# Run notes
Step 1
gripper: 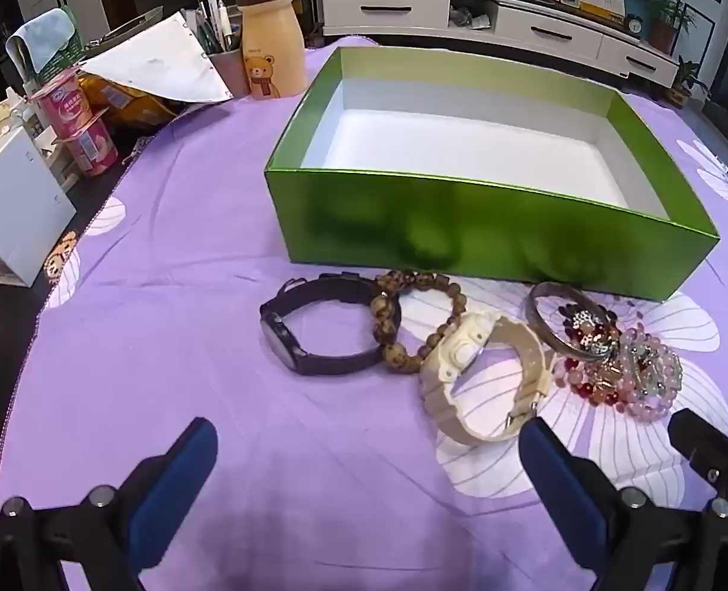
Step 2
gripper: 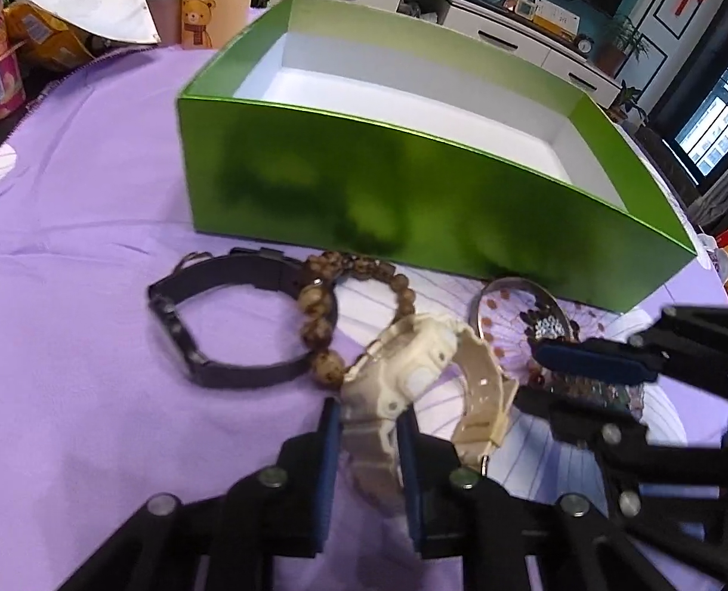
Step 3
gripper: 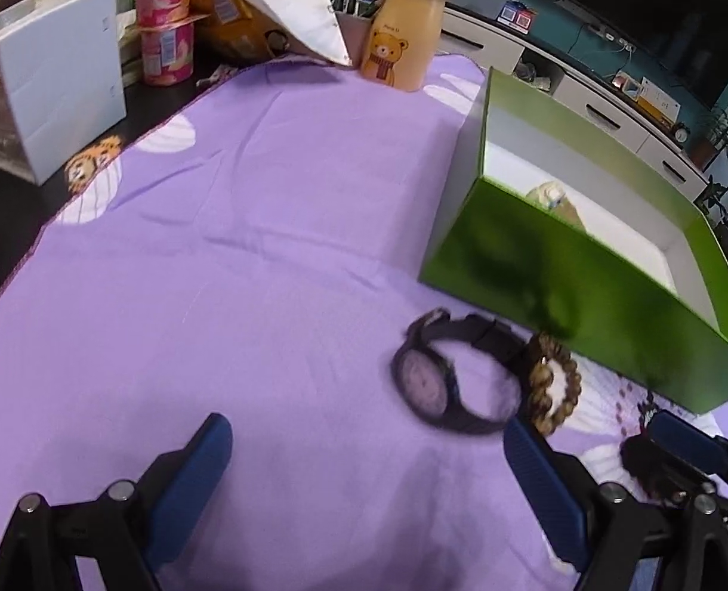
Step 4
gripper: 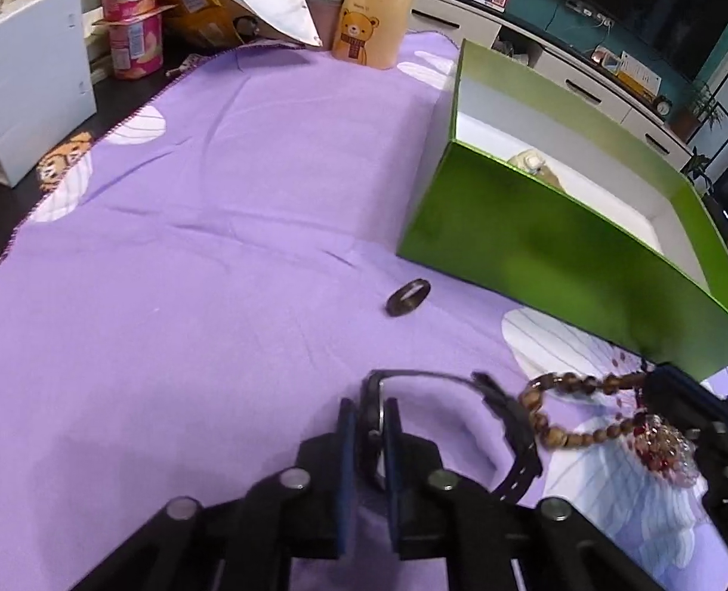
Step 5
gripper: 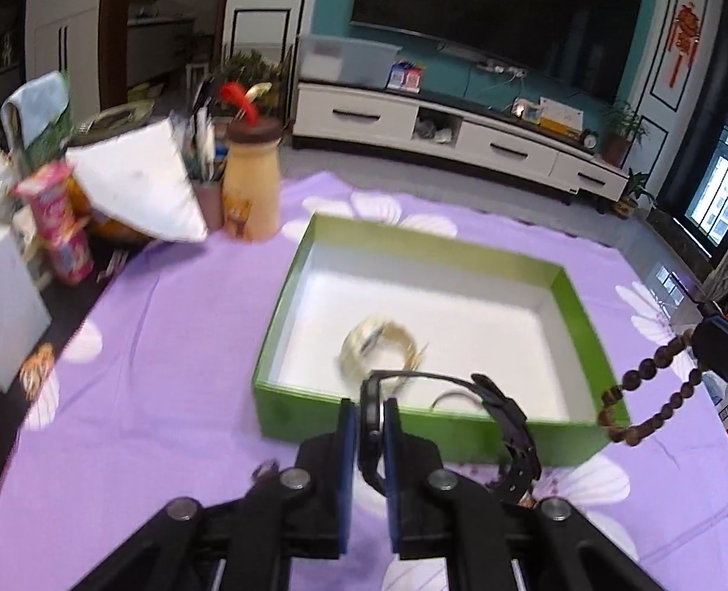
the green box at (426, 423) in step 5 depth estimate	210 mm
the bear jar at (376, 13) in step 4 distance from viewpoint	272 mm
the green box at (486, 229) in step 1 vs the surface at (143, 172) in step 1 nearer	The green box at (486, 229) in step 1
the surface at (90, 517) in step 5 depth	165 mm
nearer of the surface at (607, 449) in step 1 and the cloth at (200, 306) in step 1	The surface at (607, 449) in step 1
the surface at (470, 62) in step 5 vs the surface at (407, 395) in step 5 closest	The surface at (407, 395) in step 5
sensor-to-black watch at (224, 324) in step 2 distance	142 mm
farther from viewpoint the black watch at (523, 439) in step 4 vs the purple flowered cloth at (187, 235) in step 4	The purple flowered cloth
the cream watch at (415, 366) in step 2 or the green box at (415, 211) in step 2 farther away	The green box
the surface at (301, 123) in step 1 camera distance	213 mm
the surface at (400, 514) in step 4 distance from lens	68 mm
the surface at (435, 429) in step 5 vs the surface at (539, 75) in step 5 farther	The surface at (539, 75) in step 5
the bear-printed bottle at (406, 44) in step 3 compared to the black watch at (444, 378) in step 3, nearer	The black watch
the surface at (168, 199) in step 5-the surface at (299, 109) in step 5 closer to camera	The surface at (168, 199) in step 5
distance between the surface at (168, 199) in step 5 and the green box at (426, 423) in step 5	361 mm
